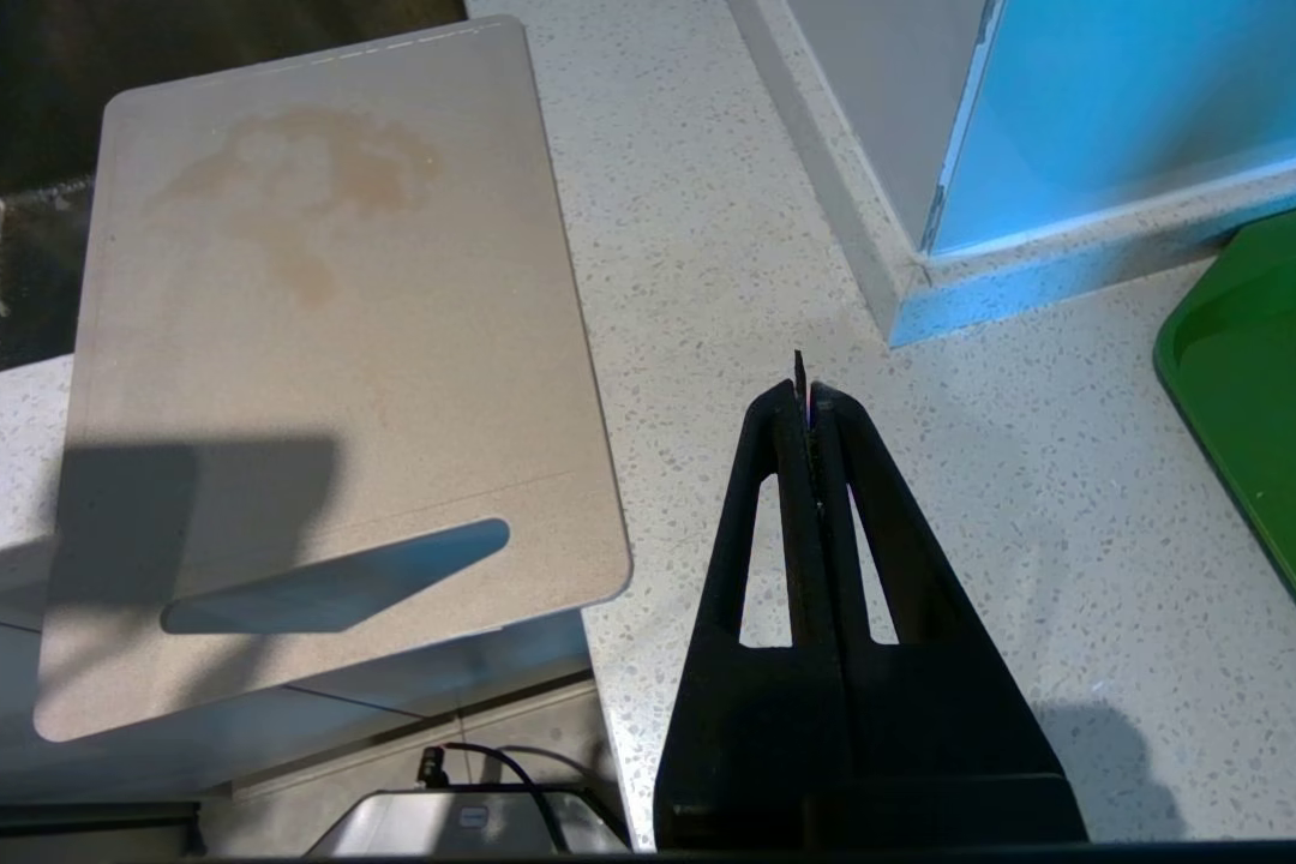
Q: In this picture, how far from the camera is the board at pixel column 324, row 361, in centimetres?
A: 38.5 cm
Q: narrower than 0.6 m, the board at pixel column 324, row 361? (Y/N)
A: Y
